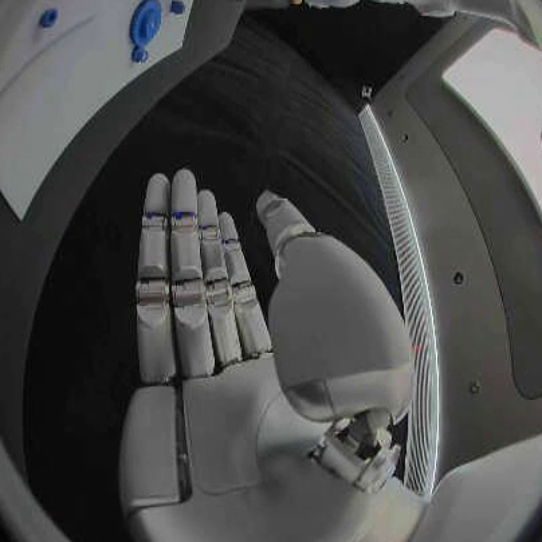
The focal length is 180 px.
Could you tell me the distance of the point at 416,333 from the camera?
1.080 meters

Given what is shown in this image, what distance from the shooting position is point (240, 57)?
104.3 cm

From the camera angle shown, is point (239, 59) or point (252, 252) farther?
point (239, 59)

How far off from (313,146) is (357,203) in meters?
0.476

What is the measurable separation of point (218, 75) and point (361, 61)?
226.9 centimetres

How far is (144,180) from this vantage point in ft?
1.723

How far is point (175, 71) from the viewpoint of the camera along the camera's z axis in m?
0.284

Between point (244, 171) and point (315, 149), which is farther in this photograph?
point (315, 149)

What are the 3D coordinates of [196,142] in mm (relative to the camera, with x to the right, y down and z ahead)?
(-329, -444, 671)

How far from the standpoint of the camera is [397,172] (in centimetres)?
152.9

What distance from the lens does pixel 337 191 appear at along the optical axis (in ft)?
3.707

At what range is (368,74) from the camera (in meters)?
1.765

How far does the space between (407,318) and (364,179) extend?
1040 mm

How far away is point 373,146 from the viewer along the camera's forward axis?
6.011 feet

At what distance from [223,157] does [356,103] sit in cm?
272.5

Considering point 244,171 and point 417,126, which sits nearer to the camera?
point 244,171

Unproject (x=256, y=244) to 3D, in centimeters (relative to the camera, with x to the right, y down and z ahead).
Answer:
(-5.6, -8.3, 71.3)
